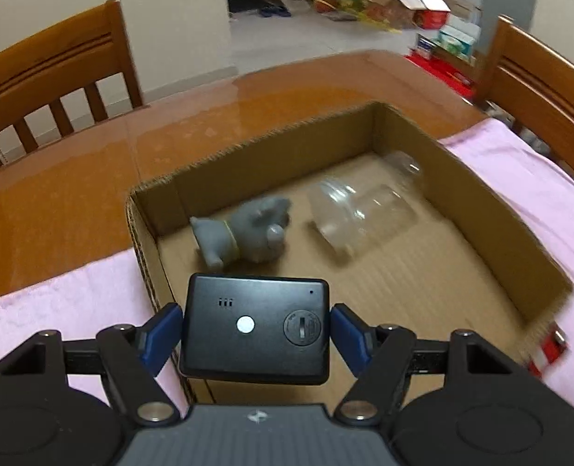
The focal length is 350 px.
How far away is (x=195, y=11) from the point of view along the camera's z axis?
5.094ft

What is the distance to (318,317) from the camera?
5.49 inches

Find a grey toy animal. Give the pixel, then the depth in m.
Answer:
[243, 231], 0.235 m

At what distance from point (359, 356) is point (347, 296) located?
5.58 inches

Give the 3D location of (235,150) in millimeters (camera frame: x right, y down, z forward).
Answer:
(-40, -65, 267)

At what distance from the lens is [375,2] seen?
8.011 ft

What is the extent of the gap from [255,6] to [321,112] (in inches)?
133.28

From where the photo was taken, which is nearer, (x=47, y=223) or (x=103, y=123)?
(x=47, y=223)

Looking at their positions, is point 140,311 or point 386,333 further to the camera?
point 140,311

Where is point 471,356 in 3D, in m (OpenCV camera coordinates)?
(0.053, 0.035, 0.085)

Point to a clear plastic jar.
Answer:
[363,213]

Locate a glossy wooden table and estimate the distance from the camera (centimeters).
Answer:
(76, 176), 35.6 centimeters

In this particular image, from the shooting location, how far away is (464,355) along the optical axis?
0.080 meters

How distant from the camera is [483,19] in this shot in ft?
5.102

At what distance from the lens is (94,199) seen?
33.2 centimetres

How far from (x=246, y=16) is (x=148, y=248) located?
330.1 centimetres

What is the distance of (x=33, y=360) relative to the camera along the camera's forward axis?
0.238 ft

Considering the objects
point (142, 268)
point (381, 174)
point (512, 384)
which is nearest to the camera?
point (512, 384)

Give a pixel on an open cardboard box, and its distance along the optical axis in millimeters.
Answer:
[493, 204], 232 millimeters

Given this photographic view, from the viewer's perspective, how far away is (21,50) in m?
0.432

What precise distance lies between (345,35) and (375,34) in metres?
0.291
